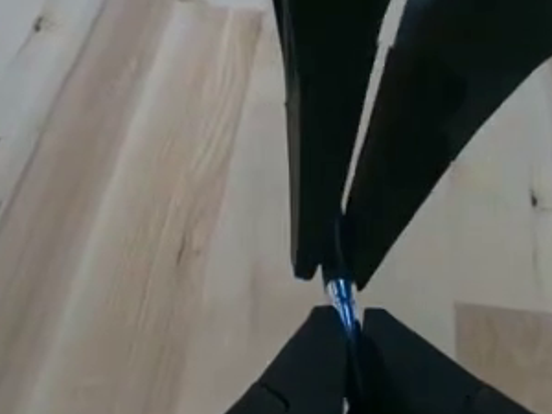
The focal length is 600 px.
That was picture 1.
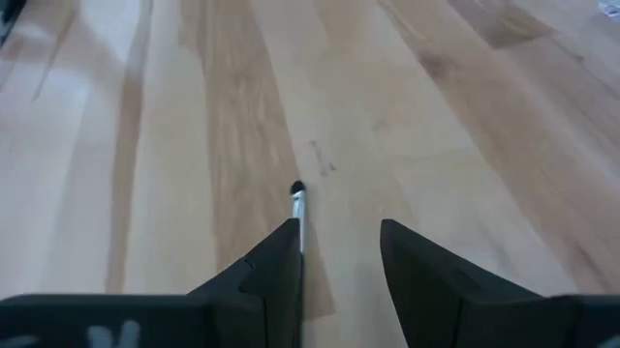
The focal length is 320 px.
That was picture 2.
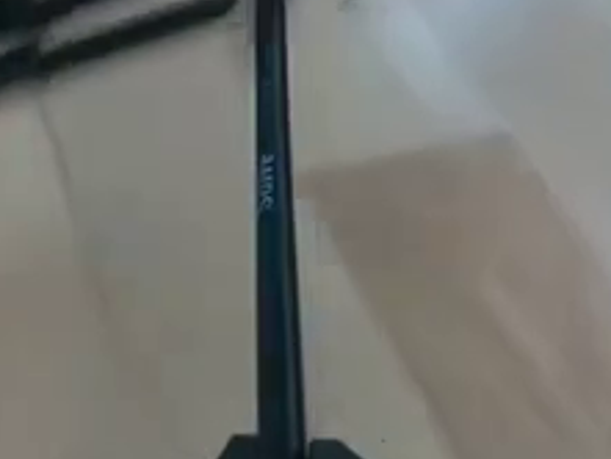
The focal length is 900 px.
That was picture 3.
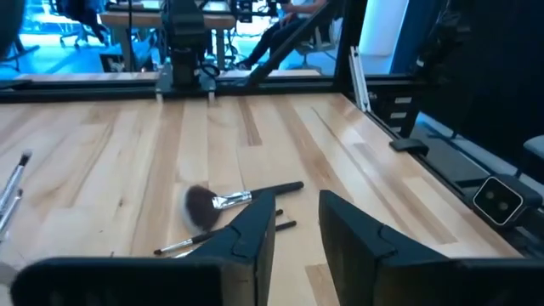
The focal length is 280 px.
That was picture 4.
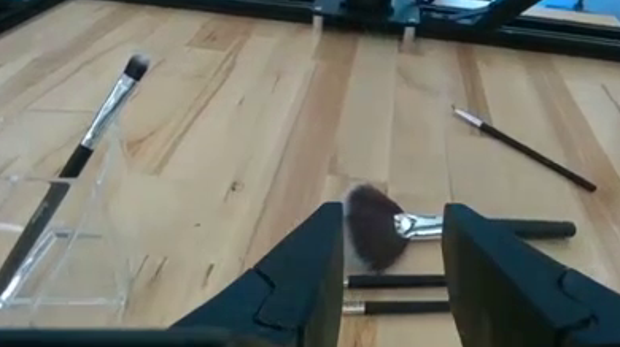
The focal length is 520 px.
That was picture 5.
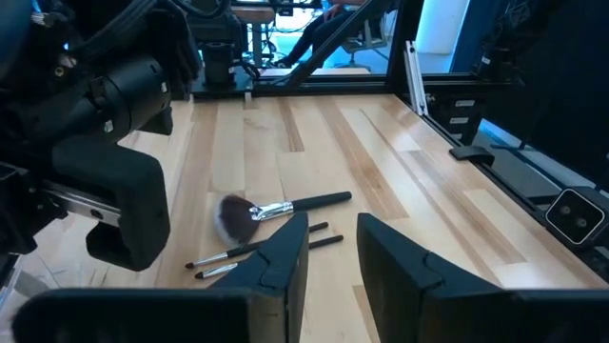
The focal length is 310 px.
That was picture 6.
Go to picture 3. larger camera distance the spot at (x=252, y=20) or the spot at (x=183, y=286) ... The spot at (x=252, y=20)
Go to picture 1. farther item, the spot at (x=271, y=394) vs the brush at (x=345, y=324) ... The brush at (x=345, y=324)
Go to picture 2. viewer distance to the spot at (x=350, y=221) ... 13.8 cm
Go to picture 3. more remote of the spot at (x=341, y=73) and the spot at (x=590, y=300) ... The spot at (x=341, y=73)
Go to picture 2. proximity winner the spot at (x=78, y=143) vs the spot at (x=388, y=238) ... The spot at (x=388, y=238)
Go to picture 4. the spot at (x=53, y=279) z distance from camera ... 3.6 cm
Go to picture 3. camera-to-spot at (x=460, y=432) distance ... 14.8 cm
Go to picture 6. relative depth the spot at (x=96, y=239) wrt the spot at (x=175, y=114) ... -39.5 cm
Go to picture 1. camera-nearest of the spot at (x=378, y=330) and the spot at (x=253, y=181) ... The spot at (x=378, y=330)
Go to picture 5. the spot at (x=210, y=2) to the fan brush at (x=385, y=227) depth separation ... 31.9 cm
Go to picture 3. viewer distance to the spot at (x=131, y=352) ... 15.1 cm
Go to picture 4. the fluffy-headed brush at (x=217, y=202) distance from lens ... 32.7 cm
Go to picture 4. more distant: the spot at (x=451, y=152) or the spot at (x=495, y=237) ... The spot at (x=451, y=152)
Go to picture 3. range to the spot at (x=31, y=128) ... 18.4 cm
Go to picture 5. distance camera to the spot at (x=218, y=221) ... 33.2 cm
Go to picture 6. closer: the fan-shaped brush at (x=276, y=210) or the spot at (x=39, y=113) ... The spot at (x=39, y=113)
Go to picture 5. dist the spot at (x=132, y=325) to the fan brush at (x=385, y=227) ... 15.0 cm
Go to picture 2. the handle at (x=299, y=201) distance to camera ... 14.7 cm
